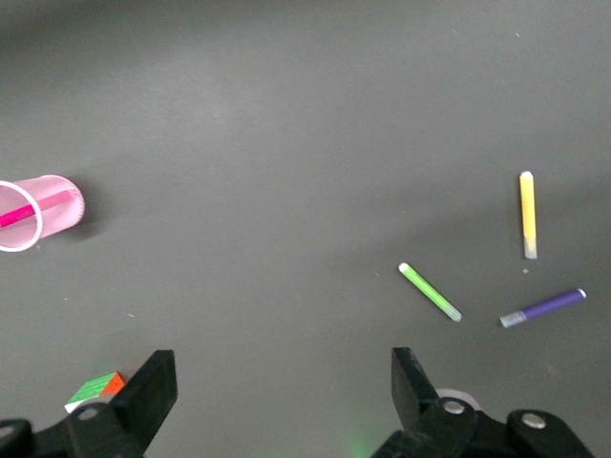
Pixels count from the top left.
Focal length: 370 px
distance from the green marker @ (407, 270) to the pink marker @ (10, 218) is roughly 544 mm
